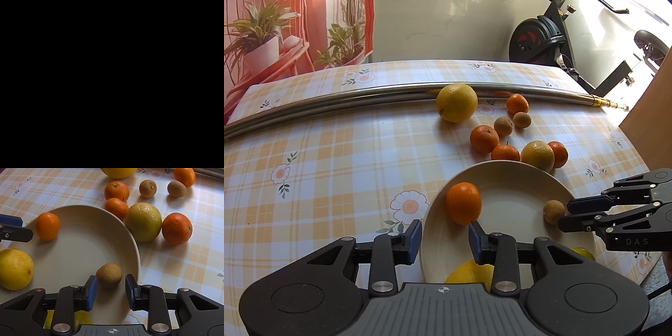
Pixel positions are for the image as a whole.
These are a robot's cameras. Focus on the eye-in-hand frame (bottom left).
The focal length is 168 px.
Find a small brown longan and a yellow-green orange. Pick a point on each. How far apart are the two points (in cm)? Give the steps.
Small brown longan: at (109, 275), depth ≈ 15.6 cm
Yellow-green orange: at (143, 222), depth ≈ 18.5 cm
Gap in the image plane ≈ 6.5 cm
Depth gap = 18.5 − 15.6 = 2.9 cm
Distance = √(gap in the image plane² + depth gap²) = √(6.5² + 2.9²) = 7.1 cm
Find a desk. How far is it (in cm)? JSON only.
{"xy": [220, 239], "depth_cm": 18.9}
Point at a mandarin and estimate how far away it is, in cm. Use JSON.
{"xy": [47, 226], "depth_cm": 21.8}
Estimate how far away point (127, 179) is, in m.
0.285
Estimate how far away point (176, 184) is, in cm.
22.3
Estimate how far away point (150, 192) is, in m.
0.235
